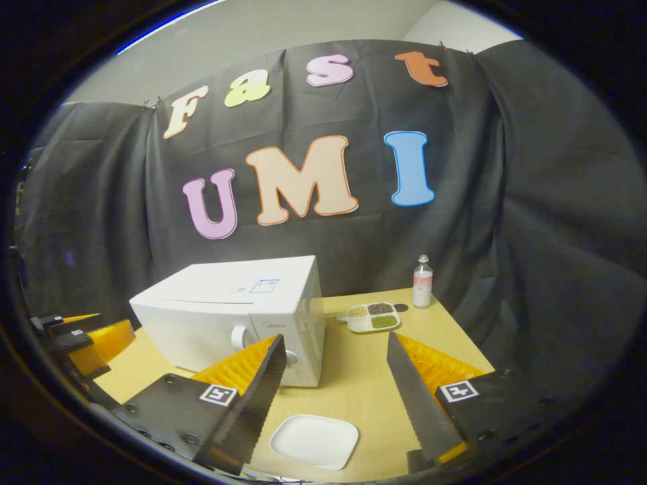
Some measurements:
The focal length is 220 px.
Input: Next, the distance between the spot at column 398, row 204 and the small bottle at column 422, row 283.
Output: 30.0 cm
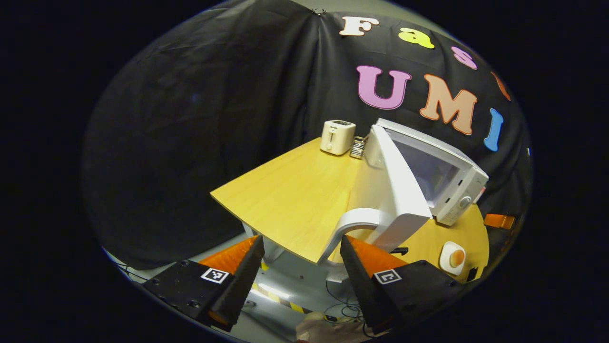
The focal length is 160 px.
Input: Next, the distance between the door at column 397, row 190 and the spot at column 208, row 175.
Output: 68.7 cm
